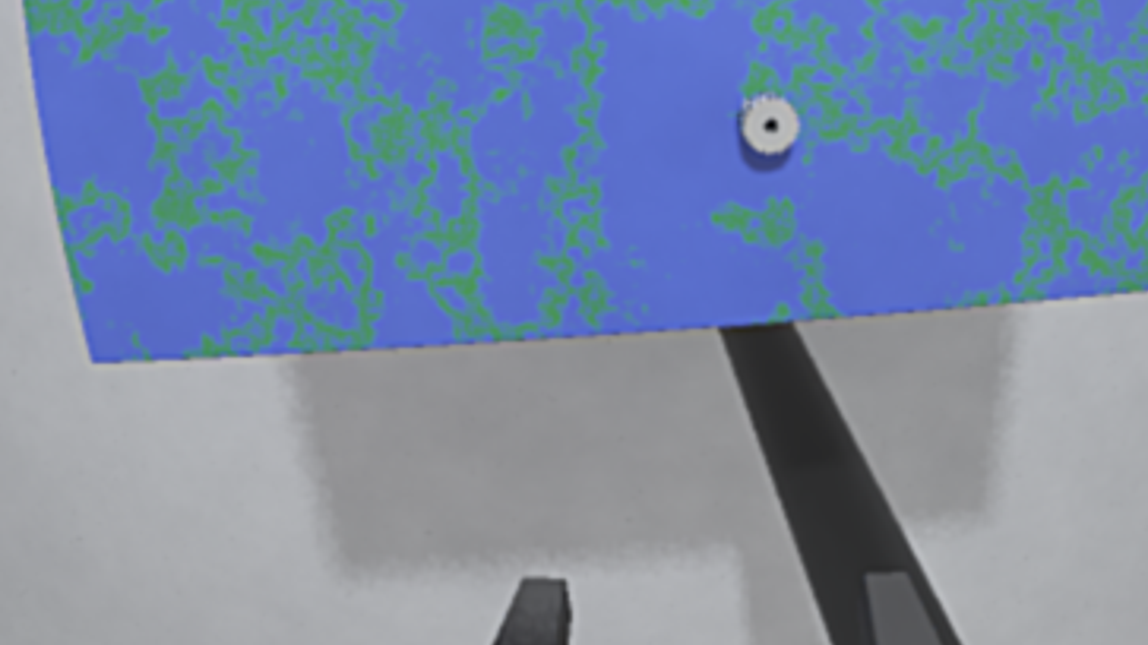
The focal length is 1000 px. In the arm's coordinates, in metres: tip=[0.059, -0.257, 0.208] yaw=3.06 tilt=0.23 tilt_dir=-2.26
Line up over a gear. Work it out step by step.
Gear: at (763, 131)
Where the gripper would land: (609, 108)
Offset right in the picture ≈ 0.062 m
Offset up in the picture ≈ -0.009 m
Picture right, in the arm's axes = (cos(yaw), sin(yaw)) = (cos(3.06), sin(3.06)) = (-0.997, 0.082)
Picture up, in the arm's axes = (-sin(yaw), cos(yaw)) = (-0.082, -0.997)
Move = offset right × picture right + offset up × picture up = 0.062 × (-0.997, 0.082) + (-0.009) × (-0.082, -0.997) = (-0.061, 0.014) m
Target = tip + move = (0.059, -0.257) + (-0.061, 0.014) = (-0.002, -0.243) m
Distance to move = √((-0.061)² + 0.014²) = 0.063 m
Lined up to begin with (within 0.02 m)? 0.063 ≥ 0.02, so no
